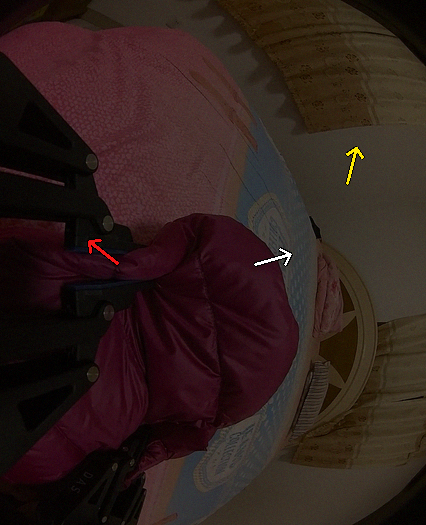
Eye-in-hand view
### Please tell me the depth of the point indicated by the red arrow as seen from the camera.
6.8 cm

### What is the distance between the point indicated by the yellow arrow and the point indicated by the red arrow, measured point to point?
178.9 cm

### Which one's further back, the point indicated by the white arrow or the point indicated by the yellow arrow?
the point indicated by the yellow arrow

